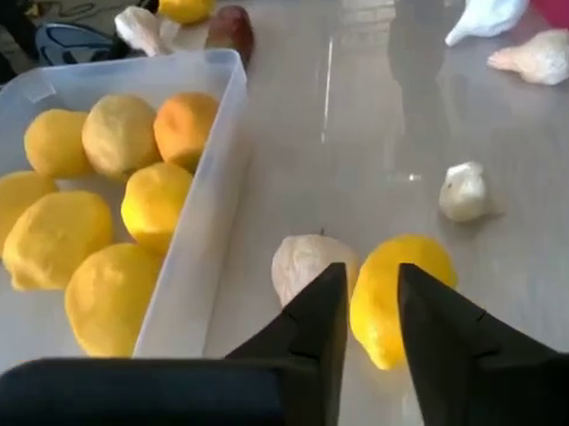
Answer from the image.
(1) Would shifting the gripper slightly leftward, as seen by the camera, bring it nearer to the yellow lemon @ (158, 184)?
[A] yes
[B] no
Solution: [A] yes
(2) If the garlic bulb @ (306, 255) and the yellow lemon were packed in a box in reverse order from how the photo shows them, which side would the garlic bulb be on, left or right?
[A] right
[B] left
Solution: [B] left
